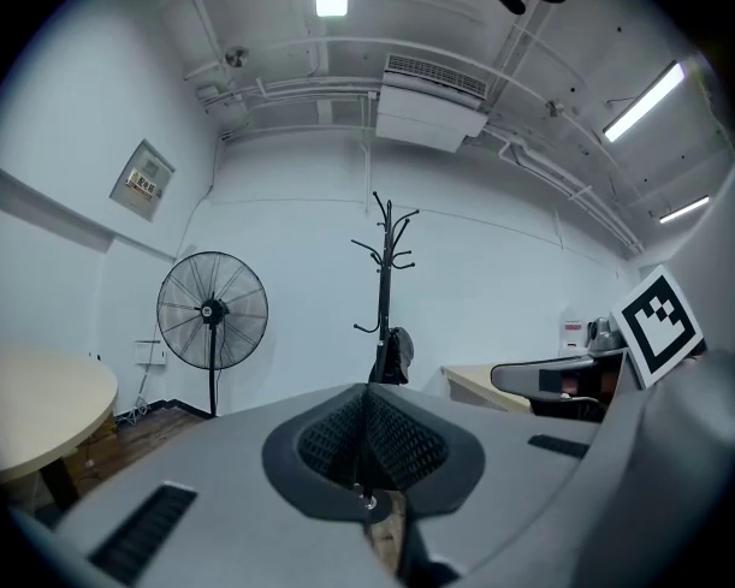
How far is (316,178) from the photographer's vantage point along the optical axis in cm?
165.7

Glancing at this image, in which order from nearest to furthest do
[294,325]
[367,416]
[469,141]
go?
[367,416]
[294,325]
[469,141]

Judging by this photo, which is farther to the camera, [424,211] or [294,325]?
[424,211]

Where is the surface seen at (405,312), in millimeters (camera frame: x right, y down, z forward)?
(325, 153, 1522)

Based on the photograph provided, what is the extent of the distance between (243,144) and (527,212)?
3.743 metres

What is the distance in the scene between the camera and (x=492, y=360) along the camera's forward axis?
1.496 m

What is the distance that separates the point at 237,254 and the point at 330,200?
3.359 ft

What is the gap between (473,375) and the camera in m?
1.136

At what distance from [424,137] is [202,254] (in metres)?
2.291

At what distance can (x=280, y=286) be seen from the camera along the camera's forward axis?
148.5 cm

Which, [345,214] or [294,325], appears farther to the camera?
[345,214]

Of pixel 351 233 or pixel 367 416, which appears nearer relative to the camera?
pixel 367 416

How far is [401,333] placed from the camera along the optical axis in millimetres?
944

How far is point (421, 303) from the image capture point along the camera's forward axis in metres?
1.542

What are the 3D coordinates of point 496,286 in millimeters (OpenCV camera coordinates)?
(1290, -74, 1619)

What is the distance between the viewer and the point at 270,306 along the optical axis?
1455mm

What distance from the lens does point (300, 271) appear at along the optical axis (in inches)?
59.62

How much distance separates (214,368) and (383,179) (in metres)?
2.256

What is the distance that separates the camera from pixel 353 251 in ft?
5.157

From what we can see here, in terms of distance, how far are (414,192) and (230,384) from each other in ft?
8.408

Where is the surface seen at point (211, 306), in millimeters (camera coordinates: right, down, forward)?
(-1107, 84, 1062)

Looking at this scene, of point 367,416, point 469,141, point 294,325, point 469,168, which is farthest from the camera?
point 469,168

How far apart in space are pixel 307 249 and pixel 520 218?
8.183ft
